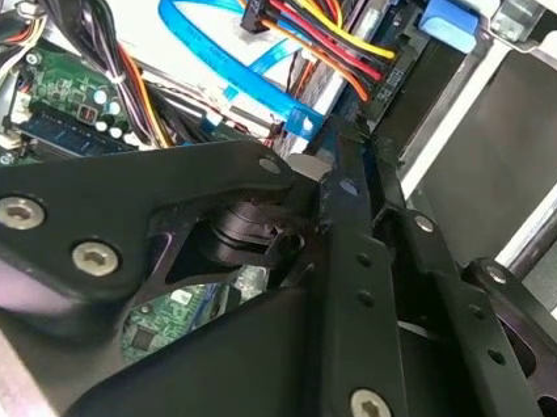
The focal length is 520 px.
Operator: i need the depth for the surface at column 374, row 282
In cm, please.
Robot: The camera is 8.5cm from the surface at column 374, row 282.
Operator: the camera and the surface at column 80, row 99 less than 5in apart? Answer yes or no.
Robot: no
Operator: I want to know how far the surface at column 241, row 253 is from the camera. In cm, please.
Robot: It's 11.1cm away.
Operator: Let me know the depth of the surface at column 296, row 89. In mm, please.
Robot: 252mm.
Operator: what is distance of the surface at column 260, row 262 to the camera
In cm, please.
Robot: The surface at column 260, row 262 sits about 11.3cm away.
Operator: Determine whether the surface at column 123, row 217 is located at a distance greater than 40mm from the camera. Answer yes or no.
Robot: yes
